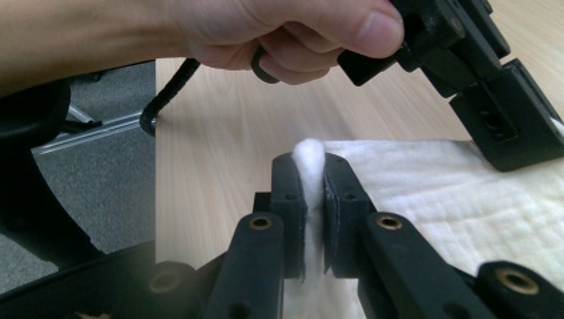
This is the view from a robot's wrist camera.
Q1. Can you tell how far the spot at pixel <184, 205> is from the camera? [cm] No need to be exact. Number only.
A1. 21

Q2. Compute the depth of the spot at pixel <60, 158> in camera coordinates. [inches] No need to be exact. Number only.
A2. 46

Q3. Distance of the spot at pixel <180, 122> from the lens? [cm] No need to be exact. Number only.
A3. 27

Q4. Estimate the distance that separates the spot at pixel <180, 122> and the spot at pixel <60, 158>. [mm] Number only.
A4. 1200

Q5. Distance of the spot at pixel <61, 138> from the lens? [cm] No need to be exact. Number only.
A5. 122

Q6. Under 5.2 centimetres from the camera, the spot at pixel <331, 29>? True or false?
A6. False.

